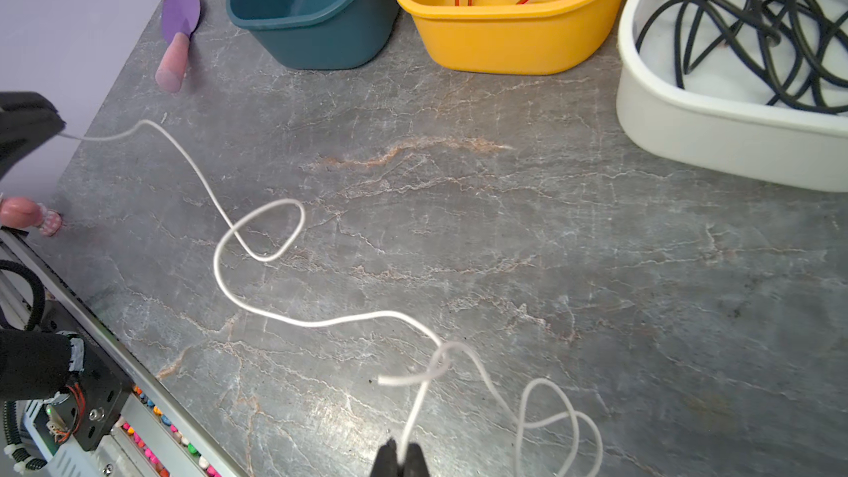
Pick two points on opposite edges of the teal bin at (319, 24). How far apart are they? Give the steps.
Actual size ≈ 13.9 cm
Edges: (237, 25), (392, 25)
Size in the image = 392 − 237 = 155 px
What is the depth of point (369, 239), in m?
0.28
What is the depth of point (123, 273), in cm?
38.2
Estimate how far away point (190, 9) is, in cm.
46.5
